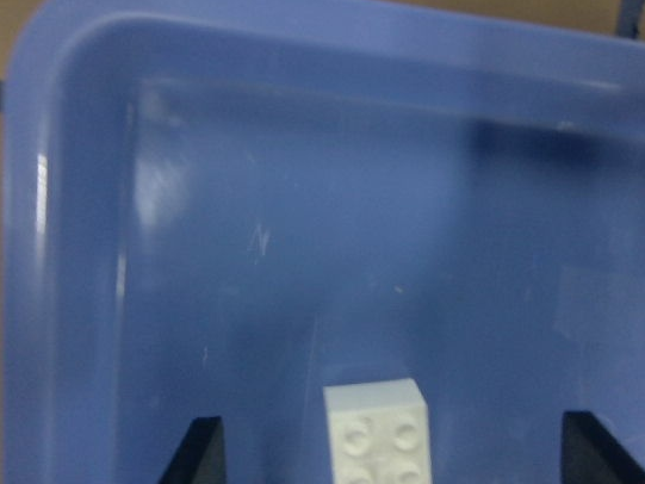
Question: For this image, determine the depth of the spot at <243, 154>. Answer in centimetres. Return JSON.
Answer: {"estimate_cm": 17.7}

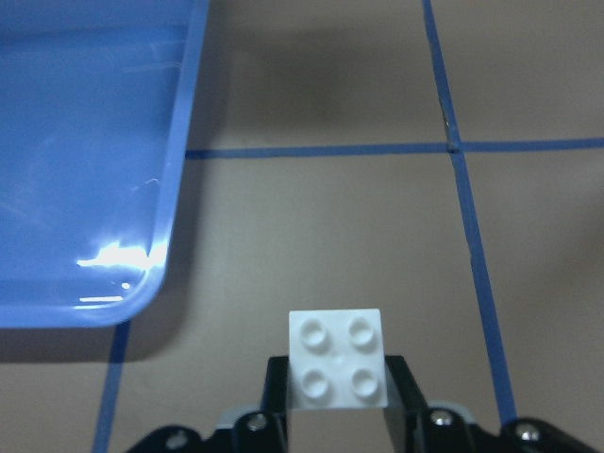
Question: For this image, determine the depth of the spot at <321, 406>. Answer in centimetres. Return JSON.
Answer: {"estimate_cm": 14.3}

